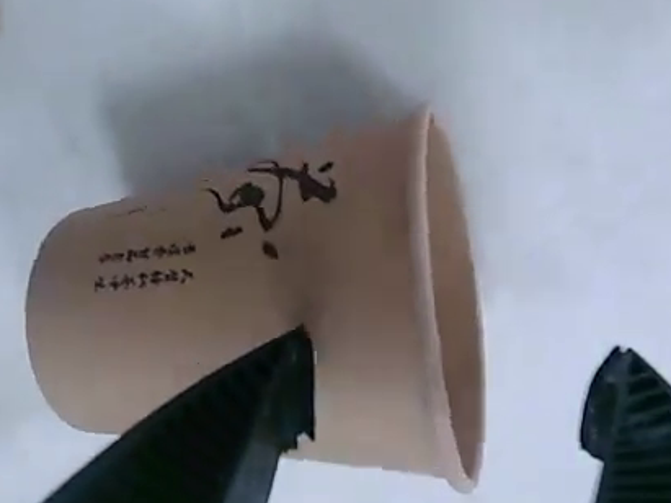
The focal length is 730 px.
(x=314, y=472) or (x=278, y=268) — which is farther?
(x=314, y=472)

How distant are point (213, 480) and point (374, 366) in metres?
0.04

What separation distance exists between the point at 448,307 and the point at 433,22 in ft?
0.23

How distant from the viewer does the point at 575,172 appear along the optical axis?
18.1cm

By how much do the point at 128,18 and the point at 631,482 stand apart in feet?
0.48

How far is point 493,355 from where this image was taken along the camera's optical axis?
8.19 inches

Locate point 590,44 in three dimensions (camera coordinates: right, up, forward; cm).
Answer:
(5.8, 4.7, 16.6)

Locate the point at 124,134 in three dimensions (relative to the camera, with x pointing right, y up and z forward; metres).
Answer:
(-0.054, 0.030, 0.190)

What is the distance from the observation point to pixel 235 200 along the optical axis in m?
0.15

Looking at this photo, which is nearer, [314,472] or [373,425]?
[373,425]

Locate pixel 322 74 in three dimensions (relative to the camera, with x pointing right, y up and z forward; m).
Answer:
(-0.003, 0.043, 0.177)

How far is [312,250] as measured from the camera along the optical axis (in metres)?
0.14

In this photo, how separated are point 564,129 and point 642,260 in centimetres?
4.2

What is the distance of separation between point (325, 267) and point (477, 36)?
0.234ft

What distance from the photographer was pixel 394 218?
0.13m

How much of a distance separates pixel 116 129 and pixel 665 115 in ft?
0.44

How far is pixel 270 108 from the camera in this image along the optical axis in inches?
7.18

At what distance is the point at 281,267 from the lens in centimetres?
13.9

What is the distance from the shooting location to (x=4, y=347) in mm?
226

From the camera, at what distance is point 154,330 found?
15.3 cm
